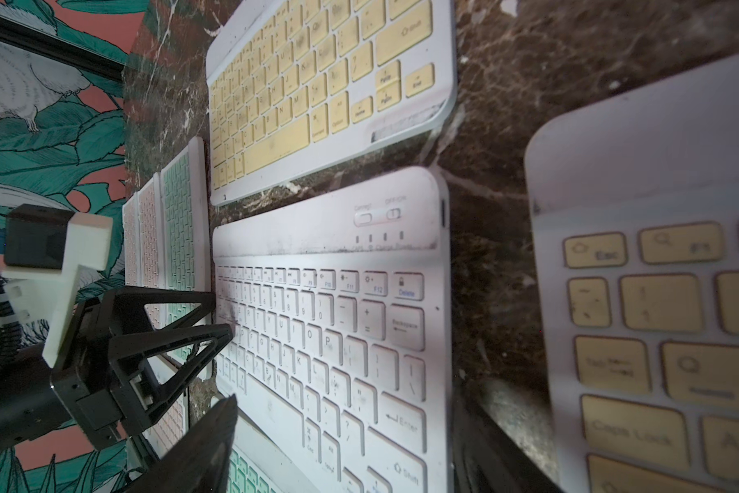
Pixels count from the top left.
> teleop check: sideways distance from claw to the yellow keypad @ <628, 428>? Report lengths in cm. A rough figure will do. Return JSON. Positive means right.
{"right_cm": 9}
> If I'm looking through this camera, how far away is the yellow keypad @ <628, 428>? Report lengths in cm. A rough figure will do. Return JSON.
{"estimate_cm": 8}
